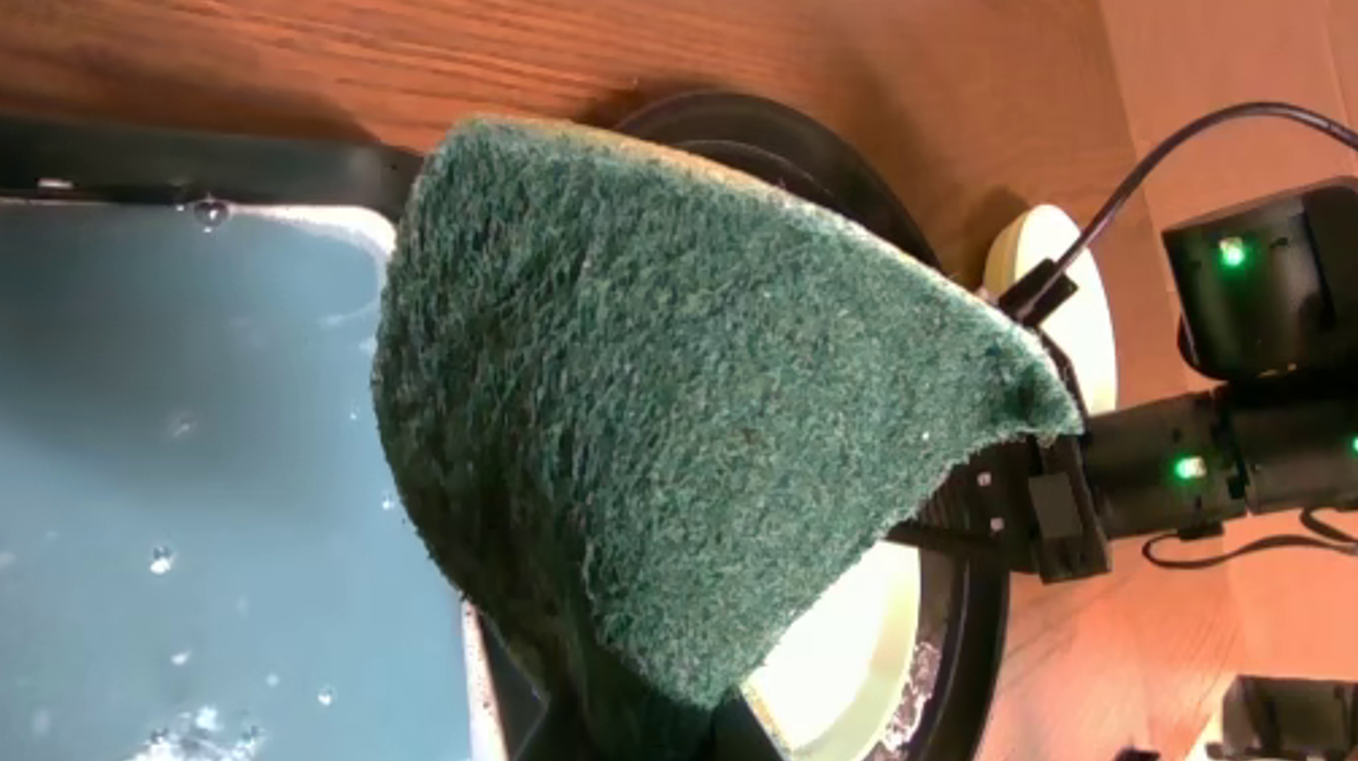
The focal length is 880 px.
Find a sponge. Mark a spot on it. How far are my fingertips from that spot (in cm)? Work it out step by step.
Where the fingertips would meet: at (637, 722), depth ≈ 9.5 cm
Sponge: at (668, 414), depth ≈ 8.1 cm
Ahead = object depth - fingertip depth = 8.1 - 9.5 = -1.4 cm
Right of the fingertips ≈ 0.3 cm
Down from the fingertips ≈ -3.4 cm
Distance = √(ahead² + right² + down²) = √((-1.4)² + 0.3² + (-3.4)²) = 3.7 cm
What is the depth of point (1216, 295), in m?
0.339
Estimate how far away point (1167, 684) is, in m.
0.729
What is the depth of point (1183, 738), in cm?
73.8
